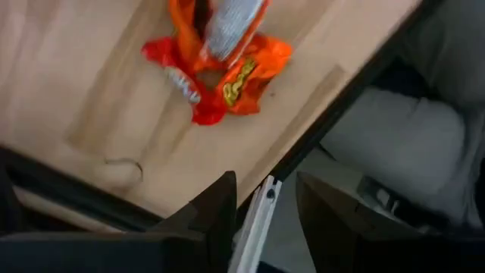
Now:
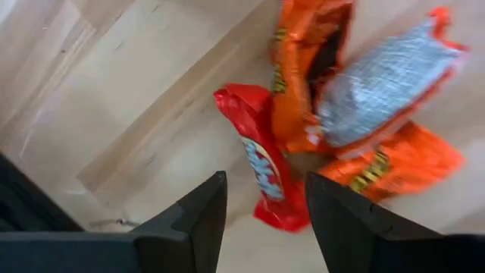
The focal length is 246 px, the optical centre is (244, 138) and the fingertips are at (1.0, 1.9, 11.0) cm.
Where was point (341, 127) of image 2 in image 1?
[220, 46]
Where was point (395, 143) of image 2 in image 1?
[258, 51]
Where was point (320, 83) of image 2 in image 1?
[204, 25]
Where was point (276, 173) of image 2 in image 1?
[192, 82]
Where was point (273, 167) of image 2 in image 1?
[189, 79]
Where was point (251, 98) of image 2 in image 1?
[162, 43]
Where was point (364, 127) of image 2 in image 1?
[232, 44]
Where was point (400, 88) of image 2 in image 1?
[244, 16]
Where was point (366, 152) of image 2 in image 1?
[239, 59]
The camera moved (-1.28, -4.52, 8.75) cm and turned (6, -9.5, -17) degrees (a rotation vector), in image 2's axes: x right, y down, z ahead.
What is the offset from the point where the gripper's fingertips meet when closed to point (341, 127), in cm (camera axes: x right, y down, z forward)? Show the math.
In image 1: (220, 46)
Lens distortion: small
Without the rotation = (220, 46) rotated by (-6, 9.5, 17) degrees = (284, 77)
Parallax in x = 284 − 341 = -57 px
Pixels from centre = 284 − 244 = 40 px
Depth = (focal length × move right − pixels from centre × move ahead) / parallax = (246 × (-1.28) − 40 × 8.75) / (-57) = (-314.88 − 350) / (-57) = -664.88 / (-57) = 11.7 cm
Right of the camera = (x − centre x) × depth / focal length = (341 − 244) × 11.7 / 246 = 4.6 cm
Down from the camera = (y − centre y) × depth / focal length = (127 − 138) × 11.7 / 246 = -0.5 cm
Offset = (right, down, depth) − fingertips = (4.6, -0.5, 11.7) − (1.0, 1.9, 11.0) = (3.6, -2.4, 0.7) cm
Would the fingertips close on that exact spot? no
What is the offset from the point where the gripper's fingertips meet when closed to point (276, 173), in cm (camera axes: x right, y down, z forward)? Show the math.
In image 1: (192, 82)
Lens distortion: small
Without the rotation = (192, 82) rotated by (-6, 9.5, 17) degrees = (248, 103)
Parallax in y = 103 − 173 = -70 px
Pixels from centre = 103 − 138 = -35 px
Depth = (focal length × move down − pixels from centre × move ahead) / parallax = (246 × (-4.52) − (-35) × 8.75) / (-70) = (-1111.92 − (-306.25)) / (-70) = -805.67 / (-70) = 11.5 cm
Right of the camera = (x − centre x) × depth / focal length = (276 − 244) × 11.5 / 246 = 1.5 cm
Down from the camera = (y − centre y) × depth / focal length = (173 − 138) × 11.5 / 246 = 1.6 cm
Offset = (right, down, depth) − fingertips = (1.5, 1.6, 11.5) − (1.0, 1.9, 11.0) = (0.5, -0.3, 0.5) cm
Would the fingertips close on that exact spot? maybe
